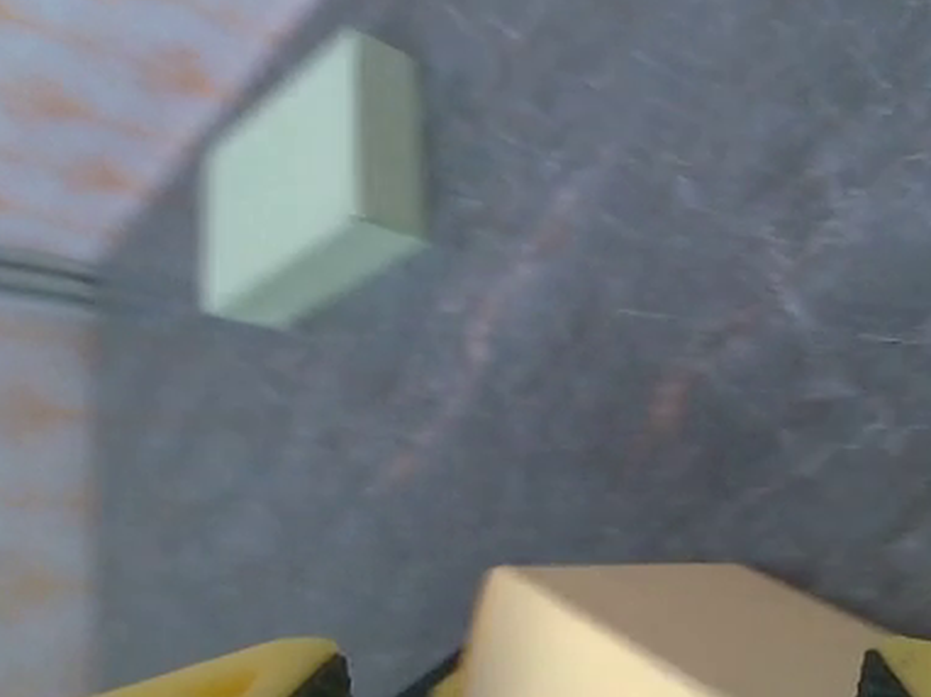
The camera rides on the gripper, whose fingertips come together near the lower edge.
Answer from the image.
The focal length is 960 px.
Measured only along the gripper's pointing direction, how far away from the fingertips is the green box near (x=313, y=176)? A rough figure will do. approx. 38 cm
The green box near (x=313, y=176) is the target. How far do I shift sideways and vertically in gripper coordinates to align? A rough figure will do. 14 cm to the left and 7 cm down
